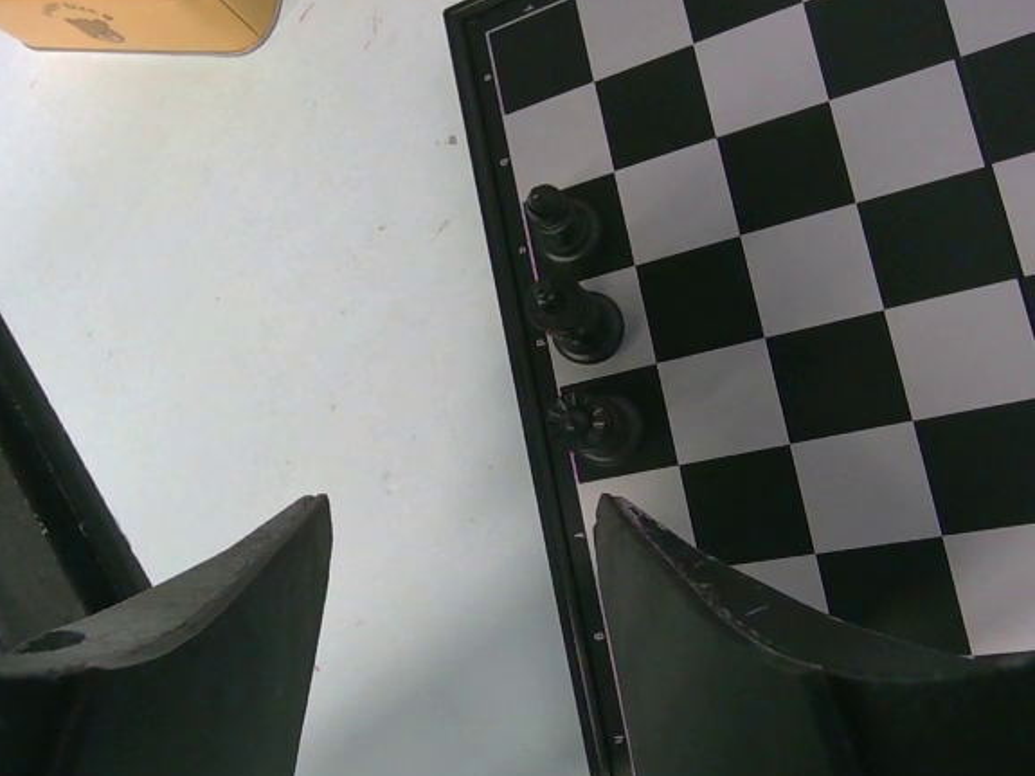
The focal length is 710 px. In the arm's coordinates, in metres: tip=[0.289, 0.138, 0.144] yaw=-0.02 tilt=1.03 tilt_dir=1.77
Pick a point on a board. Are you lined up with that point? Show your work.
Board: pixel (805, 170)
Where the gripper would land, going straight down: (567, 506)
Gap right in the picture ~ 0.083 m
Gap up in the picture ~ 0.109 m
Picture right, in the arm's axes = (cos(yaw), sin(yaw)) = (cos(-0.02), sin(-0.02)) = (1.000, -0.020)
Picture up, in the arm's axes = (-sin(yaw), cos(yaw)) = (0.020, 1.000)
Move = gap right * picture right + gap up * picture up = 0.083 * (1.000, -0.020) + 0.109 * (0.020, 1.000) = (0.085, 0.107) m
Goal = tip + move = (0.289, 0.138) + (0.085, 0.107) = (0.374, 0.245) m
Length of the move = sqrt(0.085**2 + 0.107**2) = 0.137 m
Lined up (within 0.02 m)? 0.137 >= 0.02, so no
